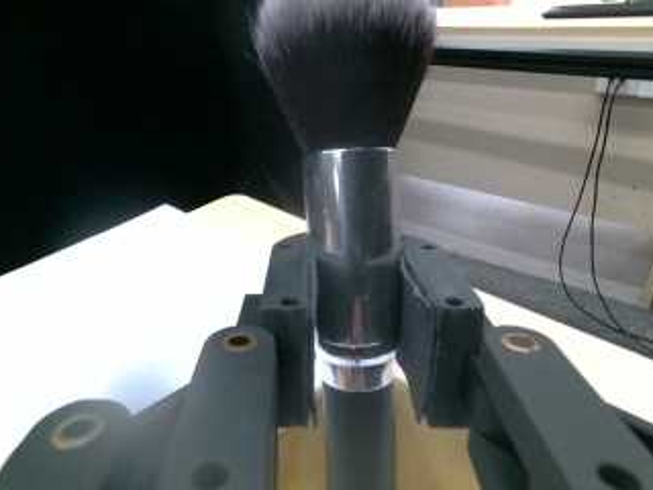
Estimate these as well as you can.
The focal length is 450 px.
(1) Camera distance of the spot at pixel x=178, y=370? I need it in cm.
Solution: Roughly 31.0 centimeters from the viewpoint.
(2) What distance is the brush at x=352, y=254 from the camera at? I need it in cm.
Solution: Roughly 8.3 centimeters.
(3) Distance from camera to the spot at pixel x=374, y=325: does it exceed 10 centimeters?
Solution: no
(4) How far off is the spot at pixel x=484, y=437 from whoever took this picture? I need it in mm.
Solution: The camera is 71 millimeters from the spot at pixel x=484, y=437.
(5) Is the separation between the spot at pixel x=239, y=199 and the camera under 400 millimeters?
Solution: no
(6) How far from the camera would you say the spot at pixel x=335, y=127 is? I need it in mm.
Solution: Looks like 84 millimeters.
